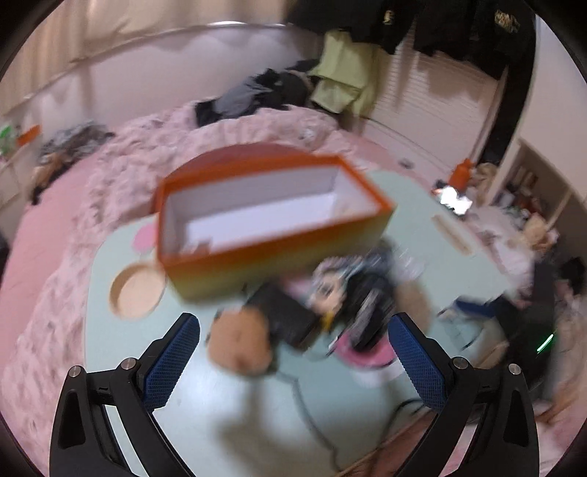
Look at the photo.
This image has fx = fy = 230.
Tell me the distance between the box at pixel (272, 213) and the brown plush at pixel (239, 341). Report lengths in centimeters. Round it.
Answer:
roughly 18 centimeters
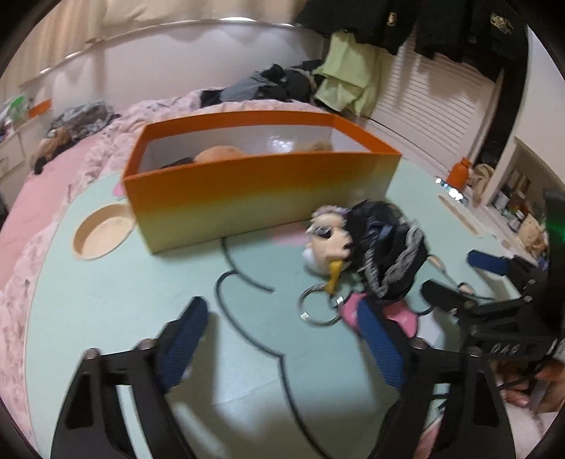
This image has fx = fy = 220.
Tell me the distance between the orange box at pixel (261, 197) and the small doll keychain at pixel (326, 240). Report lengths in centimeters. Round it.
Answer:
roughly 5 centimeters
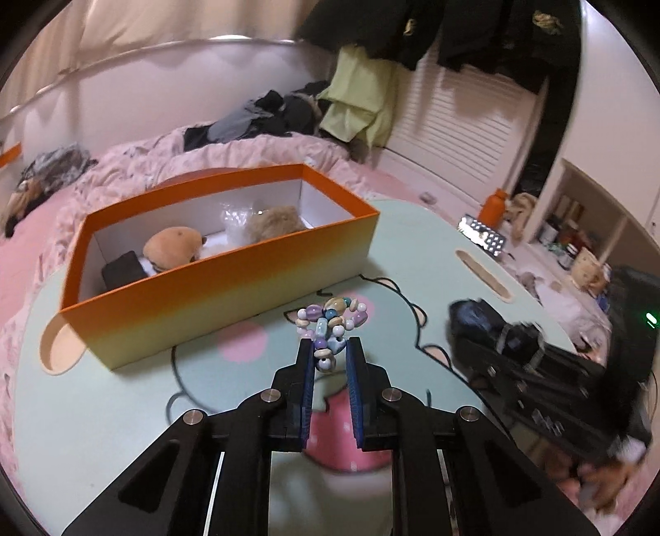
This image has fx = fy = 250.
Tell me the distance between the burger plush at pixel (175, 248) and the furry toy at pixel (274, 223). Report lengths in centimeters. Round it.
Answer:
roughly 9 centimeters
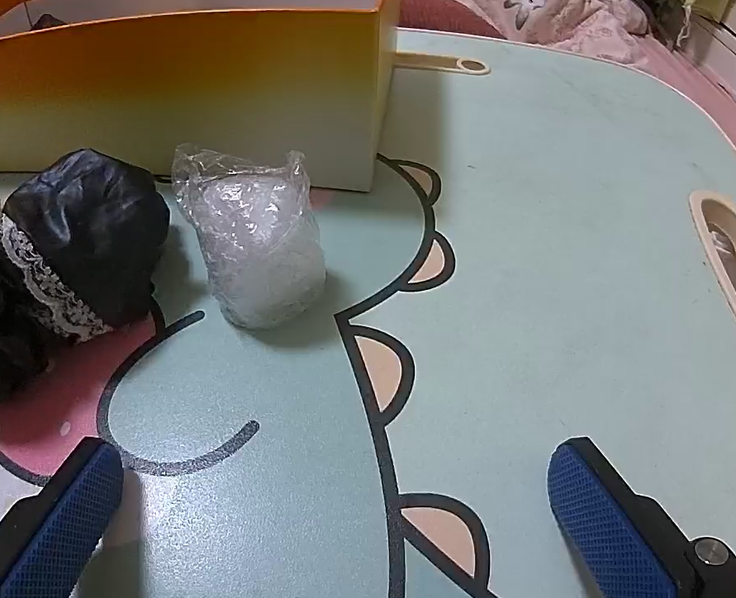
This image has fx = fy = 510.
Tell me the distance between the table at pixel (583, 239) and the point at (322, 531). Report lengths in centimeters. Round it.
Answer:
roughly 13 centimeters
